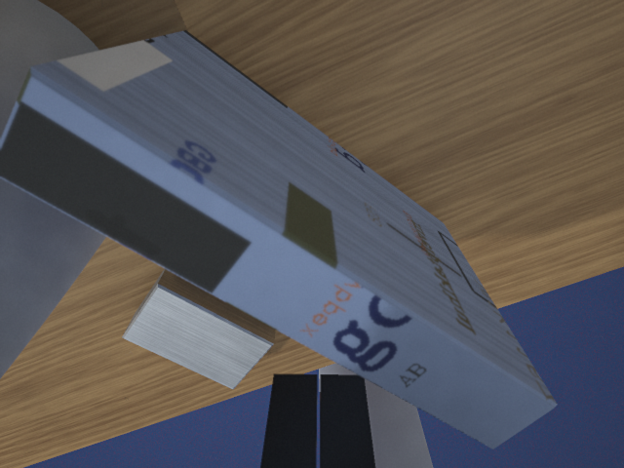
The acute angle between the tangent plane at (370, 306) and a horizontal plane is 0°.
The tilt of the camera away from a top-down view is 29°.
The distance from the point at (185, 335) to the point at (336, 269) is 11.4 centimetres.
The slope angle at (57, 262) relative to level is 89°.
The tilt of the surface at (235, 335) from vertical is 90°.
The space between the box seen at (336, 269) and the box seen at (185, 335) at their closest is 5.8 centimetres.
